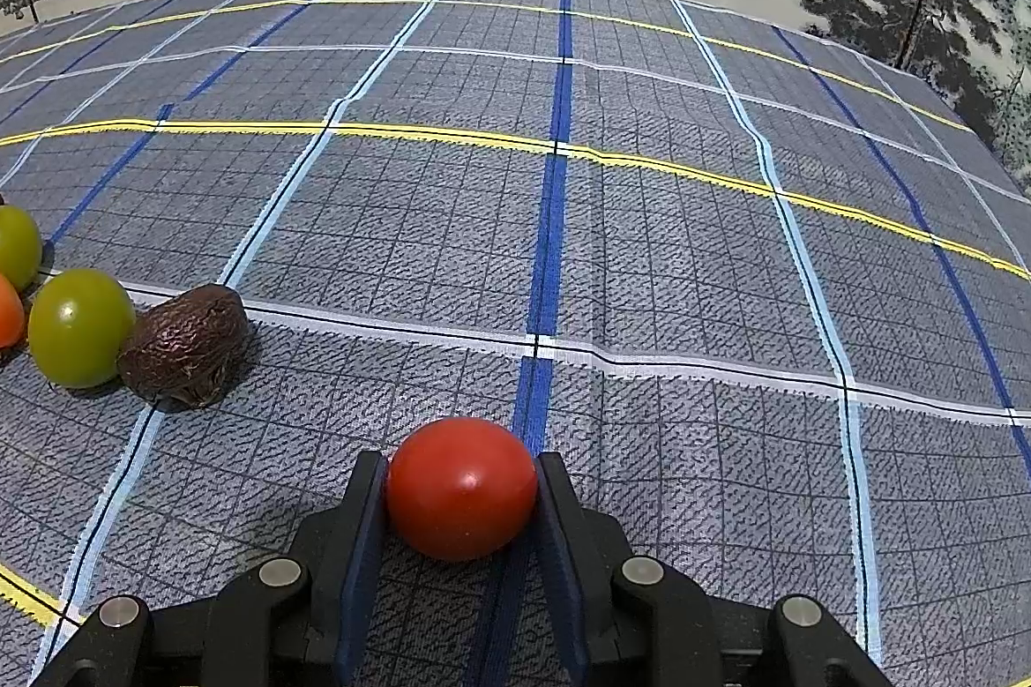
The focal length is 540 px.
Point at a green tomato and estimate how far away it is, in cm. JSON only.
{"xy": [79, 326], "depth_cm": 12.6}
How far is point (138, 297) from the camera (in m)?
0.169
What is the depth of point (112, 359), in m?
0.135
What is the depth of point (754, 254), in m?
0.182
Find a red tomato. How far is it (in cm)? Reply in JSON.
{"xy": [461, 488], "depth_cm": 10.1}
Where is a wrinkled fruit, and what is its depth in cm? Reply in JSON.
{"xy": [185, 344], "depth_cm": 12.4}
